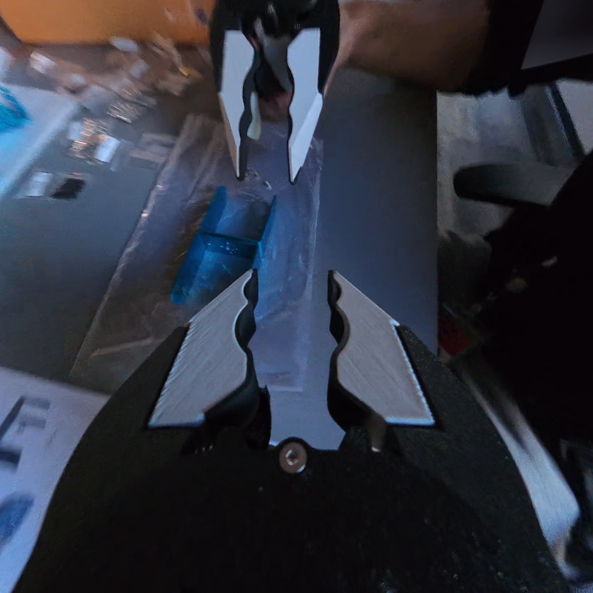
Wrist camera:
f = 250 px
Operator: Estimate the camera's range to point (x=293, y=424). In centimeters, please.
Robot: 18.0 centimeters
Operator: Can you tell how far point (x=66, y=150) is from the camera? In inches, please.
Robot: 10.9 inches
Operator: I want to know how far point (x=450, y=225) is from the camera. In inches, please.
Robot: 48.9 inches
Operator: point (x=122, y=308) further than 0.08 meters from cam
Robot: yep
